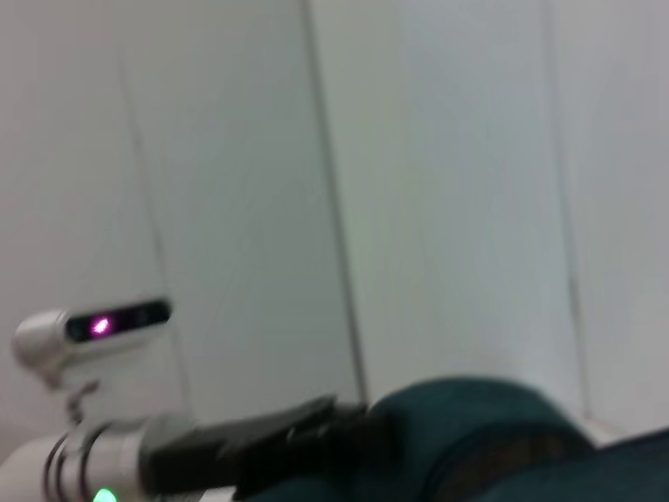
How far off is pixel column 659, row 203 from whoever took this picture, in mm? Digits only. 582
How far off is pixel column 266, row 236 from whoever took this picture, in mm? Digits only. 1389
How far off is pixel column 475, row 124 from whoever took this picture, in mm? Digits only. 831
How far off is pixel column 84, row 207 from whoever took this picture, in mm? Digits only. 1288
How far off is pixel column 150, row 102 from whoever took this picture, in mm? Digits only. 1278
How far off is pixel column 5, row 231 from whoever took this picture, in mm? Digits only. 1262
